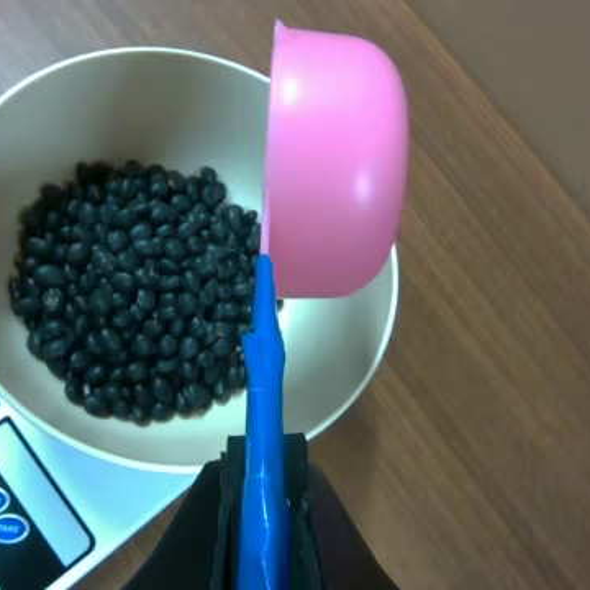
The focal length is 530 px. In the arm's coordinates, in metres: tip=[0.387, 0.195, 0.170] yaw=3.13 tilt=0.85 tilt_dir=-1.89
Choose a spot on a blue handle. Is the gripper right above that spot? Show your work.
Blue handle: at (264, 510)
Spot straight below the gripper: (148, 494)
Gap right in the image ≈ -0.007 m (measured parallel to the ground, though from here the point appears right of the landing spot)
Gap up in the image ≈ -0.003 m
Image right, in the arm's axes = (cos(yaw), sin(yaw)) = (cos(3.13), sin(3.13)) = (-1.000, 0.012)
Image up, in the arm's axes = (-sin(yaw), cos(yaw)) = (-0.012, -1.000)
Move = gap right * image right + gap up * image up = -0.007 * (-1.000, 0.012) + (-0.003) * (-0.012, -1.000) = (0.007, 0.003) m
Goal = tip + move = (0.387, 0.195) + (0.007, 0.003) = (0.394, 0.198) m
Distance to move = sqrt(0.007^2 + 0.003^2) = 0.008 m
Lined up (within 0.02 m)? 0.008 < 0.02, so yes
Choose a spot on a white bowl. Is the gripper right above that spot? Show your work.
White bowl: at (151, 105)
Spot straight below the gripper: (148, 494)
Gap right in the image ≈ -0.019 m
Gap up in the image ≈ 0.161 m
Image right, in the arm's axes = (cos(yaw), sin(yaw)) = (cos(3.13), sin(3.13)) = (-1.000, 0.012)
Image up, in the arm's axes = (-sin(yaw), cos(yaw)) = (-0.012, -1.000)
Move = gap right * image right + gap up * image up = -0.019 * (-1.000, 0.012) + 0.161 * (-0.012, -1.000) = (0.017, -0.161) m
Goal = tip + move = (0.387, 0.195) + (0.017, -0.161) = (0.404, 0.034) m
Distance to move = sqrt(0.017^2 + (-0.161)^2) = 0.162 m
Lined up (within 0.02 m)? 0.162 >= 0.02, so no
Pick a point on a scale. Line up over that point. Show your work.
Scale: at (2, 510)
Spot straight below the gripper: (148, 494)
Gap right in the image ≈ -0.058 m
Gap up in the image ≈ -0.008 m
Image right, in the arm's axes = (cos(yaw), sin(yaw)) = (cos(3.13), sin(3.13)) = (-1.000, 0.012)
Image up, in the arm's axes = (-sin(yaw), cos(yaw)) = (-0.012, -1.000)
Move = gap right * image right + gap up * image up = -0.058 * (-1.000, 0.012) + (-0.008) * (-0.012, -1.000) = (0.058, 0.007) m
Goal = tip + move = (0.387, 0.195) + (0.058, 0.007) = (0.445, 0.202) m
Distance to move = sqrt(0.058^2 + 0.007^2) = 0.058 m
Lined up before moving (within 0.02 m)? 0.058 >= 0.02, so no
